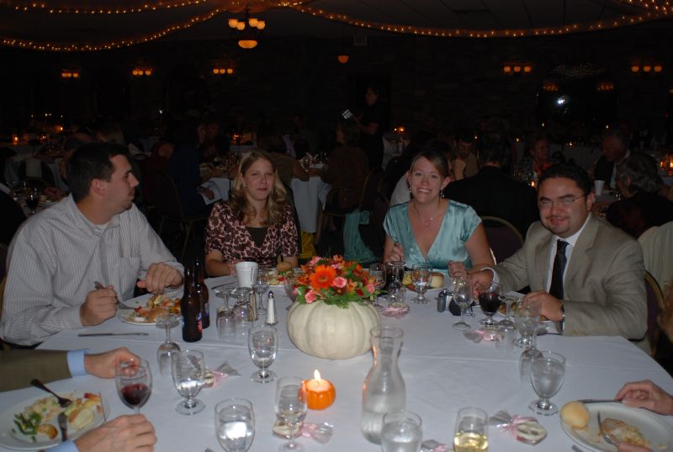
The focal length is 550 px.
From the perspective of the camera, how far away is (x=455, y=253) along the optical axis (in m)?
3.05

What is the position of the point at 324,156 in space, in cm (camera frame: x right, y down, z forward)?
(-19, -110, 885)

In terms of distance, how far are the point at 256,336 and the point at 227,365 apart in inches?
7.6

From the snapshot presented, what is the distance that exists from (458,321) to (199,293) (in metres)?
0.99

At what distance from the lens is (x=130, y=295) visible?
2.71 m

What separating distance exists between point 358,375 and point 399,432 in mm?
433

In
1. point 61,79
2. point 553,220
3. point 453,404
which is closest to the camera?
point 453,404

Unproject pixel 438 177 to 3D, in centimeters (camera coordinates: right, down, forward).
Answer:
(55, -26, 301)

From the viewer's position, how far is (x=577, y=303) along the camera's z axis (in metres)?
2.03

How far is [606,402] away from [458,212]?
1.63 metres

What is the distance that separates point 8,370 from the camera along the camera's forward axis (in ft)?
5.34

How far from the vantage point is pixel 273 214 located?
10.9 feet

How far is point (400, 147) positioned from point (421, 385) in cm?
1038

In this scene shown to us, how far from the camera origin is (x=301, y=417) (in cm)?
136

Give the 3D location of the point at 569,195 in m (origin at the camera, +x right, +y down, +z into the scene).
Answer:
(0.99, -0.13, 2.37)

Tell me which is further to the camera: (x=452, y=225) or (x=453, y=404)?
(x=452, y=225)

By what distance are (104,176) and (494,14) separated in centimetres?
976

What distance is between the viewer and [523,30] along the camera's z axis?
38.6 ft

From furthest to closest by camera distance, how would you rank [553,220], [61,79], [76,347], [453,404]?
[61,79], [553,220], [76,347], [453,404]

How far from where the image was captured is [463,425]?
1.29 meters

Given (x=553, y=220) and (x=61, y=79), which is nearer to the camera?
(x=553, y=220)

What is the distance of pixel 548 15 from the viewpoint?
10633 mm

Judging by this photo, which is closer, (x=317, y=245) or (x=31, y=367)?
(x=31, y=367)
